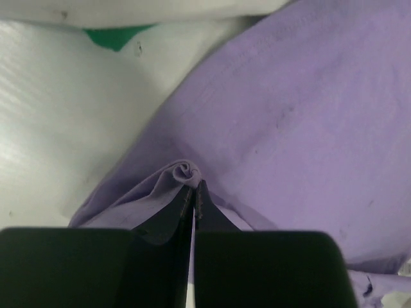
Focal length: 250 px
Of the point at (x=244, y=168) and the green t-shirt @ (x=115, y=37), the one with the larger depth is the point at (x=244, y=168).
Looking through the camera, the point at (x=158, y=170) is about 6.4 in away.
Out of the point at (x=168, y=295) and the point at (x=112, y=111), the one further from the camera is the point at (x=112, y=111).
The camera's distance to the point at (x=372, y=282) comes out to 17.3 in.
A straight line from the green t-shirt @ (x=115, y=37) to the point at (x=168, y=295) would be 4.6 in long.
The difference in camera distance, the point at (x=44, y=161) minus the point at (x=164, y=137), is -1.0 in.
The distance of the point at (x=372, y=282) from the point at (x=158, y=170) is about 18.8 in.
